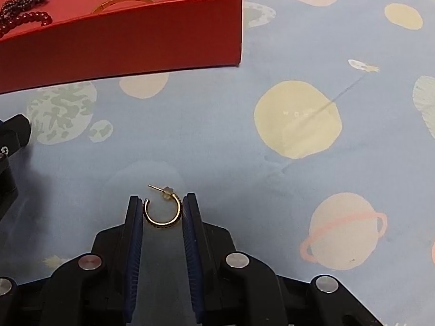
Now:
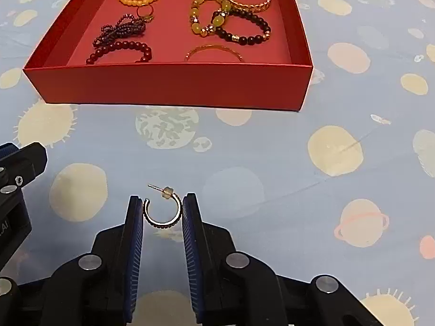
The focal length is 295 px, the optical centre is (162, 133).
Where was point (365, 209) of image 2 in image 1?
[348, 210]
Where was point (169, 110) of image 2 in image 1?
[62, 90]
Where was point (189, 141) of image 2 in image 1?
[84, 129]
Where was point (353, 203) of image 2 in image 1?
[330, 199]
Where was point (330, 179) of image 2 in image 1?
[292, 166]
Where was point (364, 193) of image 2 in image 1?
[347, 182]
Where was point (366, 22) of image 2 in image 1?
out of view
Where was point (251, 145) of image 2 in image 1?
[167, 125]
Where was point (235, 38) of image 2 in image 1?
out of view
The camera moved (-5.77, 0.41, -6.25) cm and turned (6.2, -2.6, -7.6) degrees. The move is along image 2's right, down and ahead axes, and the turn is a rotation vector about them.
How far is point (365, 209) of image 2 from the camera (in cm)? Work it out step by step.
Same point in image 1: (348, 210)
Lens distortion: too large to triangulate
Depth by eye: about 16.6 cm
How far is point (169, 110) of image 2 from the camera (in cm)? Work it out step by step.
Same point in image 1: (62, 90)
Lens distortion: too large to triangulate
Depth by eye: about 24.5 cm
